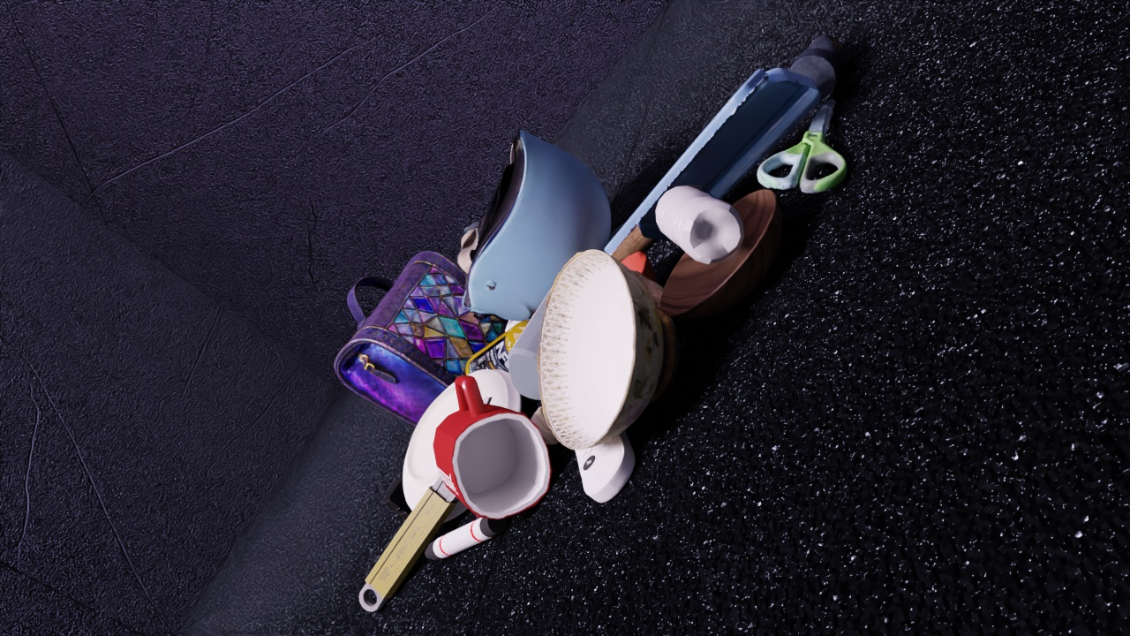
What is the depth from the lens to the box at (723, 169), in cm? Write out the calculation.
Opposite edges: (610, 254), (794, 71)
Physical span across the line of sight ≈ 22.4 cm
Span in the image = √((794 - 610)² + (254 - 71)²) = 260 px
Focal length ≈ 810 px
Depth = focal length · physical span / span in the image = 810 · 22.4 / 260 = 69.8 cm
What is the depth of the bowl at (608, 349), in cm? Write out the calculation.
Opposite edges: (590, 250), (590, 448)
Physical span across the line of sight ≈ 14.4 cm
Span in the image = 448 - 250 = 198 px
Depth = focal length · physical span / span in the image = 810 · 14.4 / 198 = 58.9 cm
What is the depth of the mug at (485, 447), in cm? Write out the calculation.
Opposite edges: (473, 376), (474, 514)
Physical span across the line of sight ≈ 11.8 cm
Span in the image = √((474 - 473)² + (514 - 376)²) = 138 px
Depth = focal length · physical span / span in the image = 810 · 11.8 / 138 = 69.3 cm
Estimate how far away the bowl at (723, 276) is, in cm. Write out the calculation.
Opposite edges: (776, 197), (664, 312)
Physical span across the line of sight ≈ 11.9 cm
Span in the image = √((776 - 664)² + (312 - 197)²) = 161 px
Depth = focal length · physical span / span in the image = 810 · 11.9 / 161 = 59.9 cm
